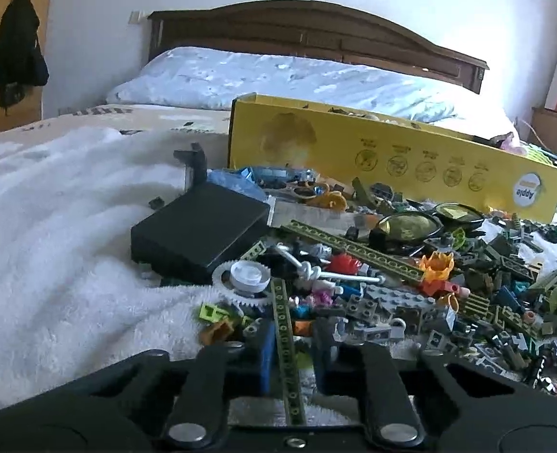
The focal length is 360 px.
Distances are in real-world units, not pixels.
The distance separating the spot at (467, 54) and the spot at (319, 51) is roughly 99 cm.
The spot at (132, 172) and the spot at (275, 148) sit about 17 cm from each other.
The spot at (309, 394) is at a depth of 14 cm.
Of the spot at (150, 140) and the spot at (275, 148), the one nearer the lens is the spot at (275, 148).
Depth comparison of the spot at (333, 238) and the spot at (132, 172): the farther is the spot at (132, 172).
